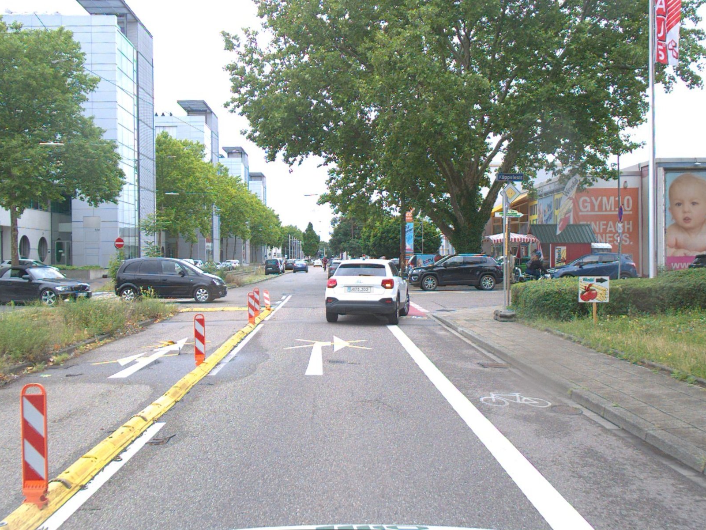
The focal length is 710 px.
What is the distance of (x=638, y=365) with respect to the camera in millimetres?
9823

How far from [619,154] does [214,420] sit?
35.9m

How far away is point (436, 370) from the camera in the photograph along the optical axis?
1048 cm

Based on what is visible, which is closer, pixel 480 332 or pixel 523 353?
pixel 523 353

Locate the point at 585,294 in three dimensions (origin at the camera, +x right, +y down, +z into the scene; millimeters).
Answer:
(4728, 577, 14630)

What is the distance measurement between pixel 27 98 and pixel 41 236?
1031 inches

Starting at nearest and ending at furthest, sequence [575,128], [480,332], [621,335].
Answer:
[621,335], [480,332], [575,128]

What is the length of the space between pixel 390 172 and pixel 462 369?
28326 mm

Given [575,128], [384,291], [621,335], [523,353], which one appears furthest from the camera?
[575,128]

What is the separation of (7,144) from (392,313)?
39772 mm

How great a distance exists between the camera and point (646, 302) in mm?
17240

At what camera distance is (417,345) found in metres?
13.4

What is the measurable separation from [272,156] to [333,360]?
90.1ft

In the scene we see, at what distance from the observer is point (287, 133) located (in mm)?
35705

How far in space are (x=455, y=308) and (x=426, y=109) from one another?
1123 cm

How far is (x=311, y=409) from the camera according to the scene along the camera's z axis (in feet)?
25.0

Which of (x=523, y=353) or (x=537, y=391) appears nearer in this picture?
(x=537, y=391)

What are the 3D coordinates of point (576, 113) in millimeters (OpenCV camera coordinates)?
(10975, -7088, 35360)

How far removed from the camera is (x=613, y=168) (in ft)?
134

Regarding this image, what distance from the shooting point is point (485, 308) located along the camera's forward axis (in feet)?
72.9

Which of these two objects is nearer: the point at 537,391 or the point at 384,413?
the point at 384,413

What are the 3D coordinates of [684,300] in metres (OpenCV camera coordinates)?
(7.94, 0.82, 17.32)

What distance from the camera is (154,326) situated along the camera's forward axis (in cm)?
1775
